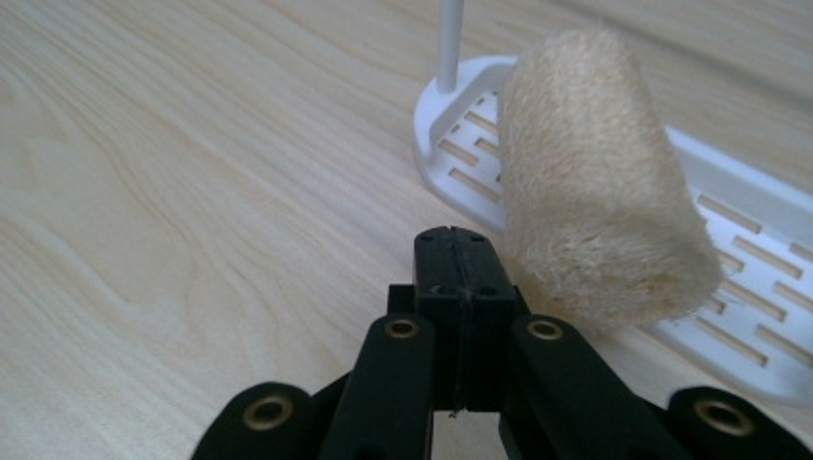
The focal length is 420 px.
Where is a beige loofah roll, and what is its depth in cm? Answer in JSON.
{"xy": [610, 250], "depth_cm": 9.7}
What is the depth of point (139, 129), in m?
0.177
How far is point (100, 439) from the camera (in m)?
0.124
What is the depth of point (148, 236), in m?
0.154
